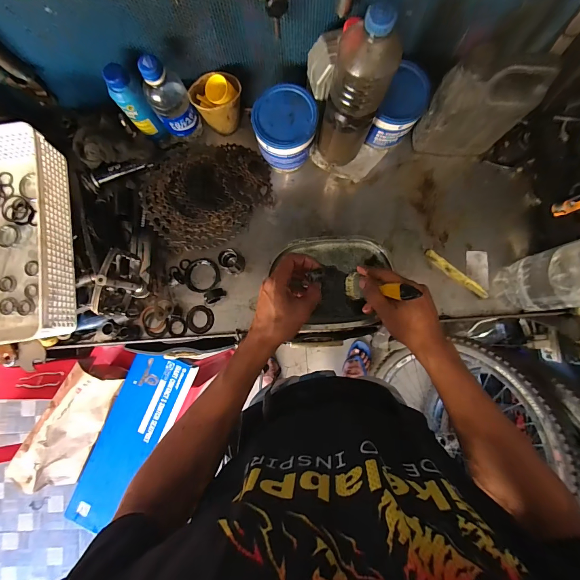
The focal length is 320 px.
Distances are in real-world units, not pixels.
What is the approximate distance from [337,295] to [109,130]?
0.48 meters

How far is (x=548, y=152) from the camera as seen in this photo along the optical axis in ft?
1.79

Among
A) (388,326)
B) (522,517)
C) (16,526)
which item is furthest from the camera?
(16,526)

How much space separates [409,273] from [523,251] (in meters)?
0.20

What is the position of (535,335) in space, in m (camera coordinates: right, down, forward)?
(0.811, 0.150, 1.065)

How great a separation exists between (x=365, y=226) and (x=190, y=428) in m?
0.43

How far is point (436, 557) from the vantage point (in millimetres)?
199

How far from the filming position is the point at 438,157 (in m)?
0.59

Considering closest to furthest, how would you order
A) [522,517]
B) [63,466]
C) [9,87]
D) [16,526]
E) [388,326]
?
[522,517] → [388,326] → [9,87] → [63,466] → [16,526]

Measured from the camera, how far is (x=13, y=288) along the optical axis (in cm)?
54.4

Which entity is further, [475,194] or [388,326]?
[475,194]

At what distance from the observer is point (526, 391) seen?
0.86 metres

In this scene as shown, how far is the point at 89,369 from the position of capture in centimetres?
86.5

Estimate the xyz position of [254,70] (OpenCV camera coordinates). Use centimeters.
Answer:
(-5.9, -36.1, 53.0)

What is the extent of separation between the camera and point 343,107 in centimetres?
43.7

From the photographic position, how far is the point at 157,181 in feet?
1.86

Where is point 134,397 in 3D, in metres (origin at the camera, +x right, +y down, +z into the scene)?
(-0.441, 0.306, 0.919)

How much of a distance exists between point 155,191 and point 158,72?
181mm

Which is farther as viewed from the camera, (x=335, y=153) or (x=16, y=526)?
(x=16, y=526)

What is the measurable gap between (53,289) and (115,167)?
0.24 m

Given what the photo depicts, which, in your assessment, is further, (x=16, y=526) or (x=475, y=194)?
(x=16, y=526)

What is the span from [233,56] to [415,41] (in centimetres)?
28.2

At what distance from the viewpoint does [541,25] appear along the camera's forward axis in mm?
485
